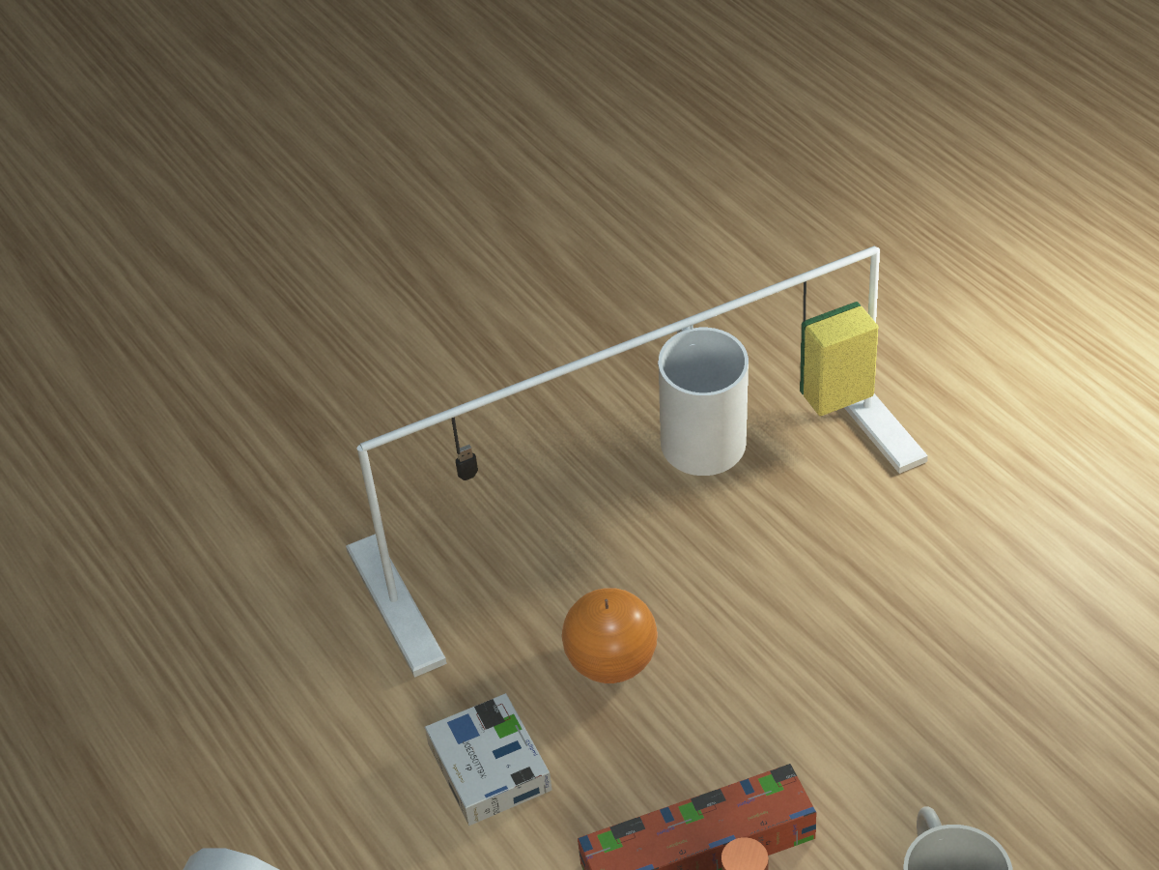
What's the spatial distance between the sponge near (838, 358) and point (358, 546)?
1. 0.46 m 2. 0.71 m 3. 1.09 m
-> 1
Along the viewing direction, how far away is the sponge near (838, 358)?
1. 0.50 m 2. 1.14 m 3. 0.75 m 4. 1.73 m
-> 4
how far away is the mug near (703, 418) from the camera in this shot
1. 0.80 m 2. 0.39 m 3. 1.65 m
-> 3
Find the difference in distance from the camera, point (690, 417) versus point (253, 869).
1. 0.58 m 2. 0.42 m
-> 1
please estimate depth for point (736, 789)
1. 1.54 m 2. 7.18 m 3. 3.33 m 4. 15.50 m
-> 1
